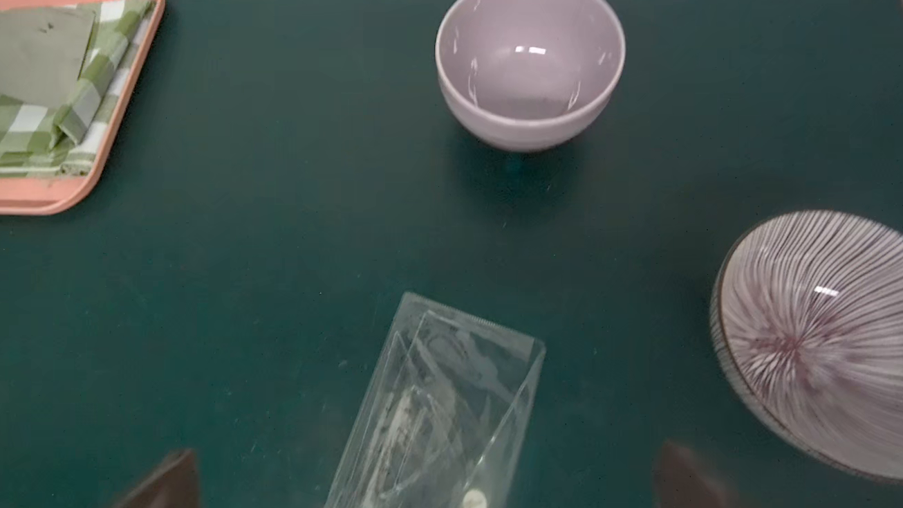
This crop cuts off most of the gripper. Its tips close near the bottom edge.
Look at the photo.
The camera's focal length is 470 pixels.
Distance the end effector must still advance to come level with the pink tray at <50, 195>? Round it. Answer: approximately 25cm
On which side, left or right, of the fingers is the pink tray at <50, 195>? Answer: left
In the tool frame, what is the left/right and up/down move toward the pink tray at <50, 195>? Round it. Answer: left by 29cm; down by 6cm
